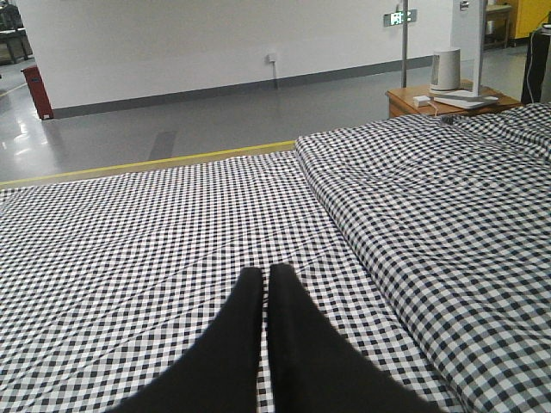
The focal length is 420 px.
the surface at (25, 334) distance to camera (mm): 793
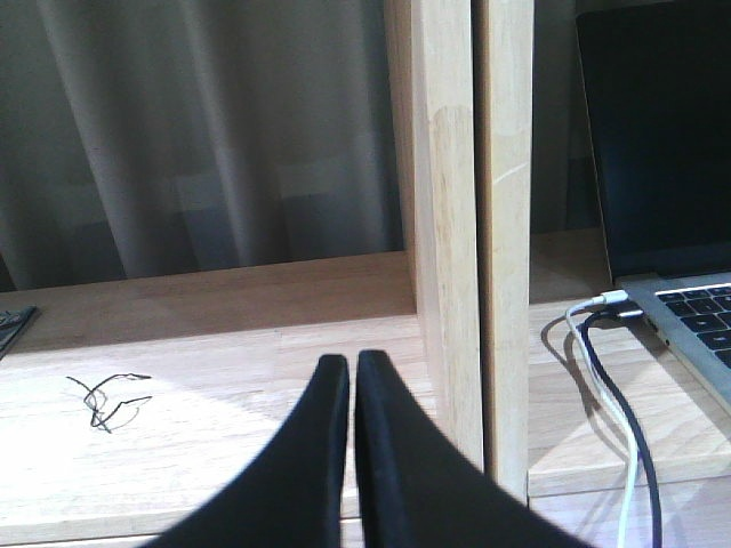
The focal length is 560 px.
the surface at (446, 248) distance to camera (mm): 246
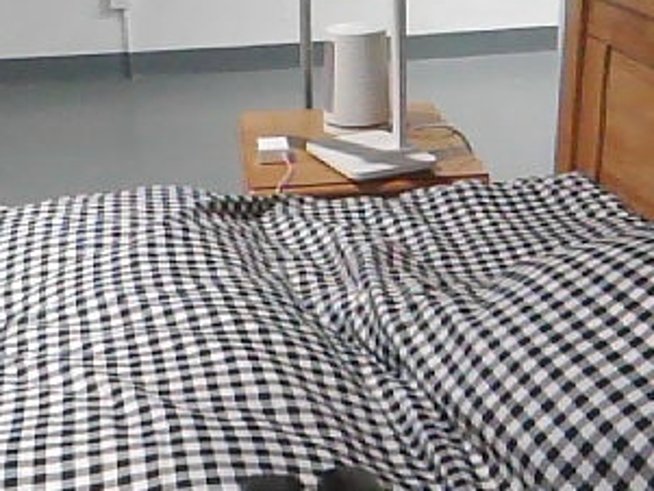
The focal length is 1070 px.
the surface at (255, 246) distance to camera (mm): 1333
